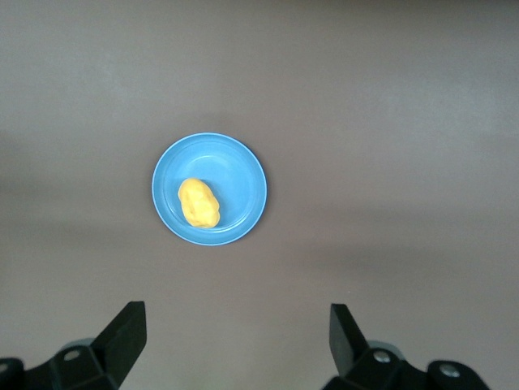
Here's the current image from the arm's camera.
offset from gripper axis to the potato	8.8cm to the left and 0.8cm up
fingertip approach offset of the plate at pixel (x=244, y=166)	39.9cm
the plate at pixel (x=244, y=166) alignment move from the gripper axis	1.5cm to the left and 6.5cm up
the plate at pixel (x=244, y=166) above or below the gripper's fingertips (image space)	above
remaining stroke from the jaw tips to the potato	35.5cm
